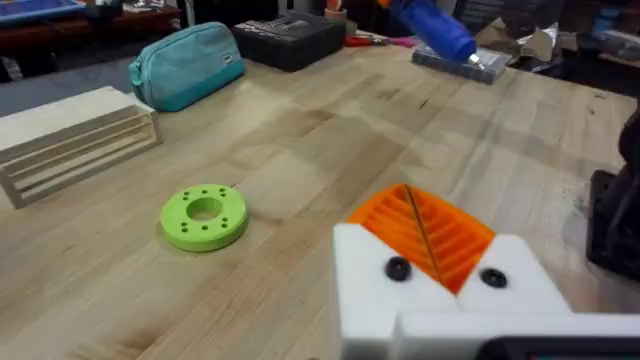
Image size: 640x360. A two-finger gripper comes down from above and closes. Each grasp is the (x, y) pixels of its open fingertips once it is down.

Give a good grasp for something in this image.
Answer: [[190, 265], [202, 216]]

